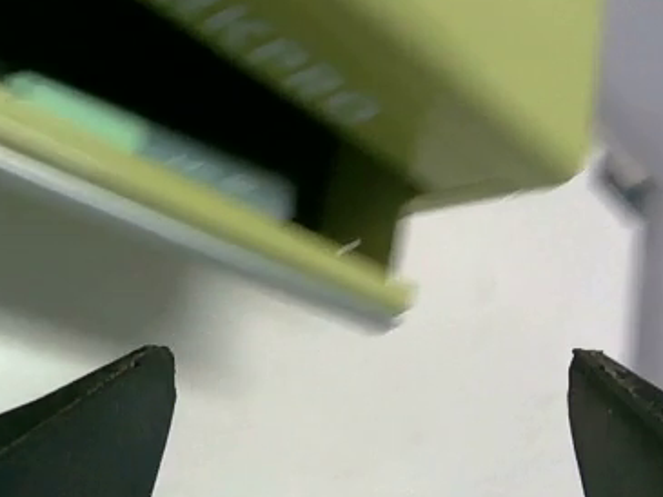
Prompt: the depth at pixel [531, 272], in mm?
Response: 635 mm.

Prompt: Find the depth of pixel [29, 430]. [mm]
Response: 100 mm.

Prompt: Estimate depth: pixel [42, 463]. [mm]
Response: 98 mm.

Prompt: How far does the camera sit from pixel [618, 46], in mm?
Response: 644 mm.

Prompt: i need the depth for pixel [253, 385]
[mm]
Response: 407 mm.

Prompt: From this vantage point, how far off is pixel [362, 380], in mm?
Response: 468 mm.

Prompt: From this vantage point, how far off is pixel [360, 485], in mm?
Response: 455 mm.

